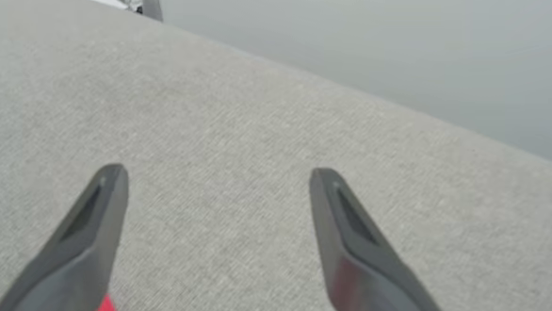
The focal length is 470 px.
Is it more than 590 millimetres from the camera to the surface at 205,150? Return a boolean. false
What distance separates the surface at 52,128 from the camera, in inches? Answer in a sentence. Along the camera's viewing axis, the surface at 52,128 is 13.3 inches out.
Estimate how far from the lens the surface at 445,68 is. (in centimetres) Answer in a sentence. Seen from the camera, the surface at 445,68 lies at a depth of 55.5 centimetres.
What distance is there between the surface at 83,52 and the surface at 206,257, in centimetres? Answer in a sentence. The distance separating the surface at 83,52 and the surface at 206,257 is roughly 26.8 centimetres.
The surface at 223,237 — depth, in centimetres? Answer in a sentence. The camera sees the surface at 223,237 at a depth of 27.0 centimetres.
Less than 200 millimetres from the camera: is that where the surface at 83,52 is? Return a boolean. false
